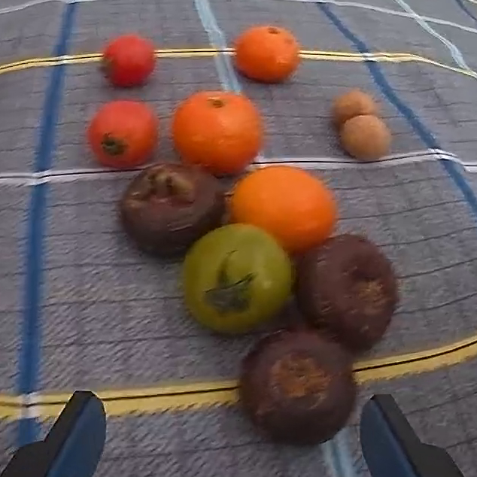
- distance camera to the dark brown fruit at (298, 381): 0.137 m
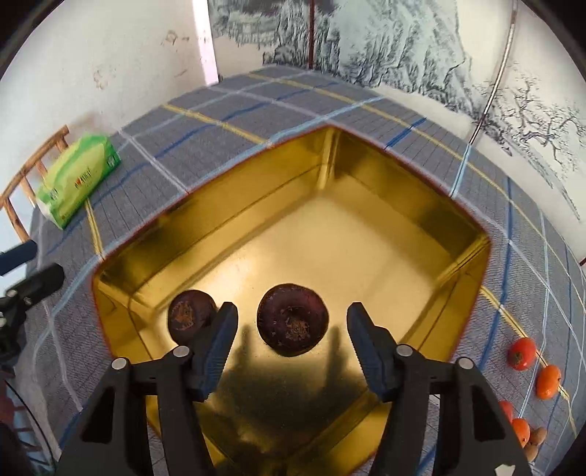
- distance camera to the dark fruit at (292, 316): 0.118 m
